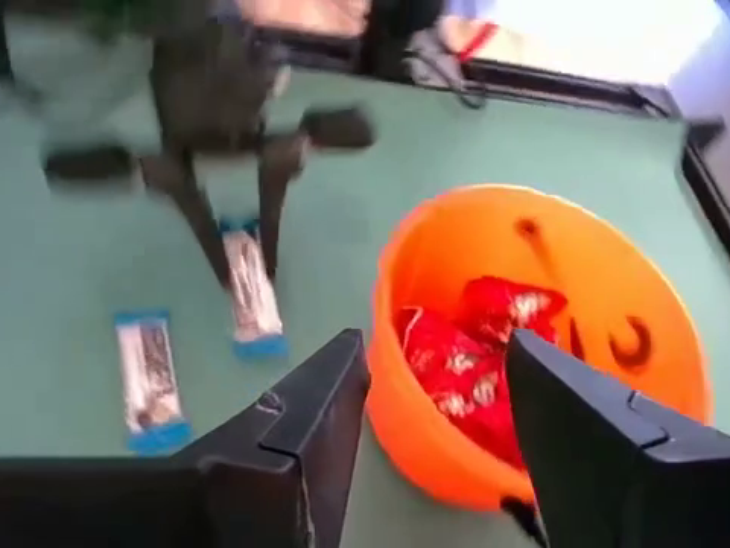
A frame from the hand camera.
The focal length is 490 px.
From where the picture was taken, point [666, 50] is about 263.0 cm away.
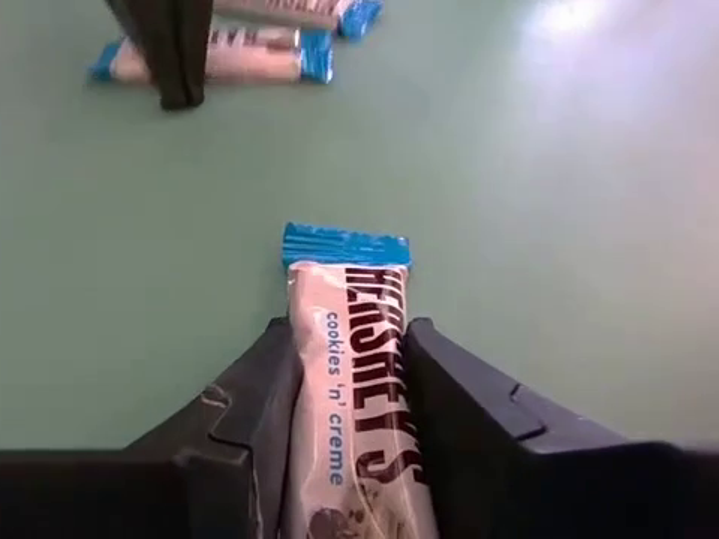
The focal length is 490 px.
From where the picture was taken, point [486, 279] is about 11.9 cm away.
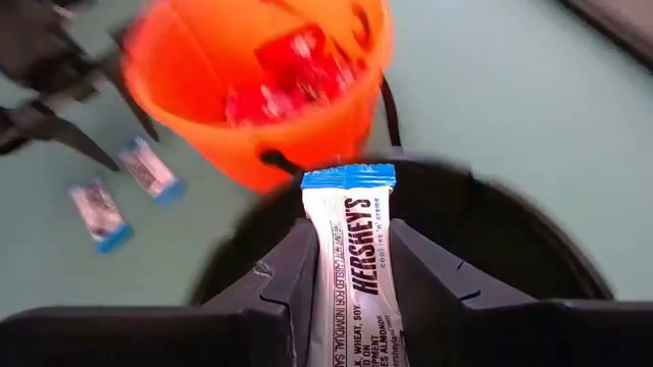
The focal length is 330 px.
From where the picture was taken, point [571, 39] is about 35.3 cm away.
